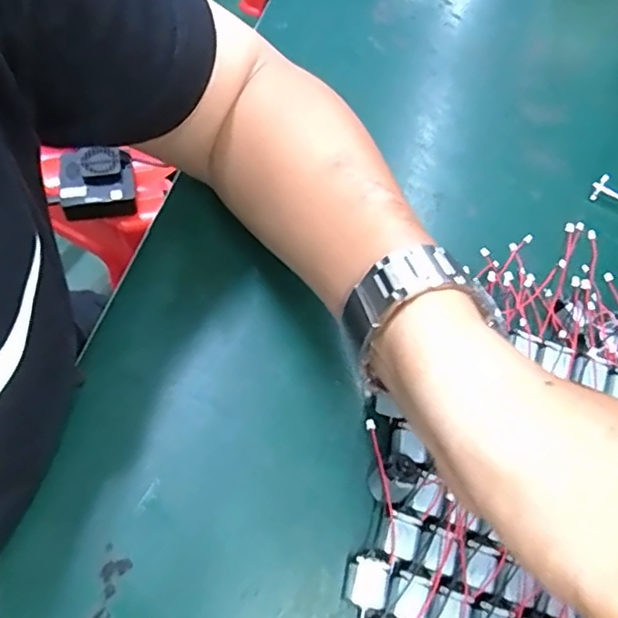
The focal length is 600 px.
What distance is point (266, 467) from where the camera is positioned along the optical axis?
0.334m

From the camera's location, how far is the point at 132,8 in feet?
0.823

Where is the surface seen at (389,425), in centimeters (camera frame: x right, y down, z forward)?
(4.4, 6.1, 33.4)

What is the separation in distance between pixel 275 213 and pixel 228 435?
12.5 centimetres

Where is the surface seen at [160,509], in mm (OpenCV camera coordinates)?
(-74, 99, 319)

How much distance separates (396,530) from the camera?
0.307m

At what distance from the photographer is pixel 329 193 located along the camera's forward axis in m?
0.269

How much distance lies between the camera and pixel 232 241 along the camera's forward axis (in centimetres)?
37.6

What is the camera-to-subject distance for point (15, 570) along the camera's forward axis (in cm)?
29.7

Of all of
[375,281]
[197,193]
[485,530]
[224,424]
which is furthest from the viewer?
[197,193]

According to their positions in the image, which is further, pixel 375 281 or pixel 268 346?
pixel 268 346

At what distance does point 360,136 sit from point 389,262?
98 mm

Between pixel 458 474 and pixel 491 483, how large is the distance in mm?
18

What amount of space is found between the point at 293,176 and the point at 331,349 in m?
0.117

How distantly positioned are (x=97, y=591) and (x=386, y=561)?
0.135 meters

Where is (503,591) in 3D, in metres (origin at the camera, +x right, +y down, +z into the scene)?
(0.093, 0.132, 0.300)

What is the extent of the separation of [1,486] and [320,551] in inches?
6.06

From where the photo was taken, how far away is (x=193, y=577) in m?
0.308

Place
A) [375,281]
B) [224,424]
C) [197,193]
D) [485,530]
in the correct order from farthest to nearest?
[197,193] > [224,424] > [485,530] > [375,281]

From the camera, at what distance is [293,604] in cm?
30.5

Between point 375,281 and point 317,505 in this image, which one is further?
point 317,505

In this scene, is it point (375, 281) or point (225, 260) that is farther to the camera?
point (225, 260)

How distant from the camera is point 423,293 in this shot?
8.44 inches
